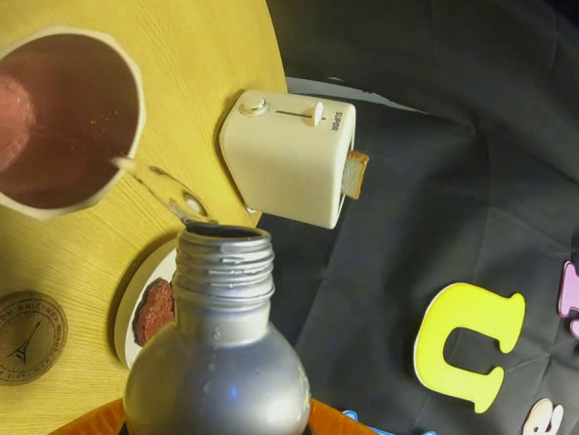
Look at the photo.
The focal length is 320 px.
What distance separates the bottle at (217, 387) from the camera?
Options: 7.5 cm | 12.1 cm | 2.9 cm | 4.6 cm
7.5 cm
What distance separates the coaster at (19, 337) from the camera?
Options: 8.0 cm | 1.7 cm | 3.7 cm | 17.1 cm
17.1 cm
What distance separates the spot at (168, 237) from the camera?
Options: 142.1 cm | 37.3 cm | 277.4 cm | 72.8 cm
37.3 cm
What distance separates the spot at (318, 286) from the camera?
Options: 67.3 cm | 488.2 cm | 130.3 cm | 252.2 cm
67.3 cm
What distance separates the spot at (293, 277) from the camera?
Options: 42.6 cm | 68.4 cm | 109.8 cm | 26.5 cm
68.4 cm
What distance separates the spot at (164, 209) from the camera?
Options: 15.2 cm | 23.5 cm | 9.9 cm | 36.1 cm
36.1 cm
